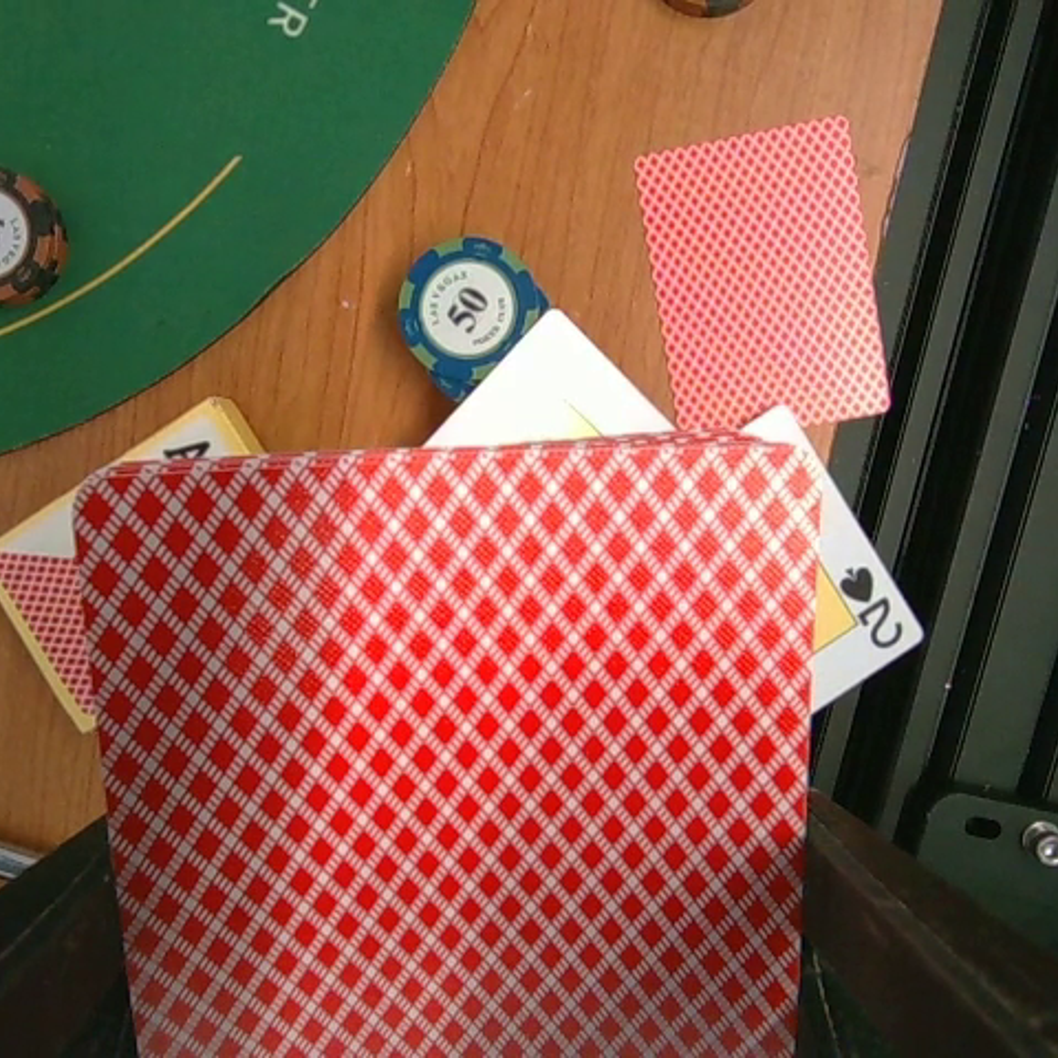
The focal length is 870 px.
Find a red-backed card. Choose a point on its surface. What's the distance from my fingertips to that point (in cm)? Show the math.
Where the fingertips would meet: at (478, 843), depth ≈ 9.5 cm
Red-backed card: at (452, 715), depth ≈ 7.4 cm
Forward = object depth − fingertip depth = 7.4 − 9.5 = -2.1 cm
Right of the fingertips ≈ -0.2 cm
Down from the fingertips ≈ -1.9 cm
Distance = √(forward² + right² + down²) = √((-2.1)² + (-0.2)² + (-1.9)²) = 2.8 cm
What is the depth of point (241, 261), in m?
0.264
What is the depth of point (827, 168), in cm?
25.2
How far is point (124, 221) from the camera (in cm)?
26.5
